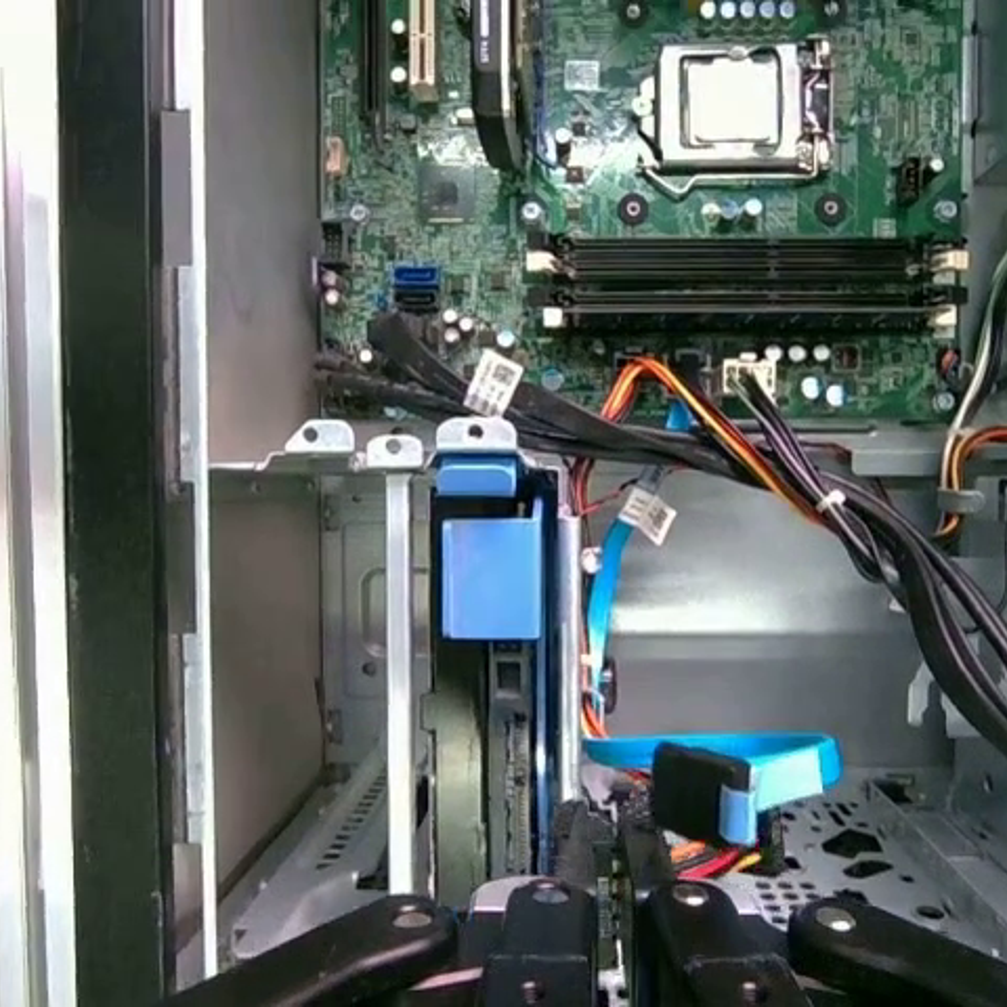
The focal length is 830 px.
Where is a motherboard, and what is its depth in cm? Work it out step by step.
Location: (710, 187)
Edges: (322, 210), (963, 210)
Apparent size = 963 - 322 = 641 px
Physical size ≈ 24.6 cm
Depth = focal length · physical size / apparent size = 830 · 24.6 / 641 = 31.9 cm
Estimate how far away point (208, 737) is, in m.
0.173
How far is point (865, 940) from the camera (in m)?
0.101
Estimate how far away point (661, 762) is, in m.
0.140
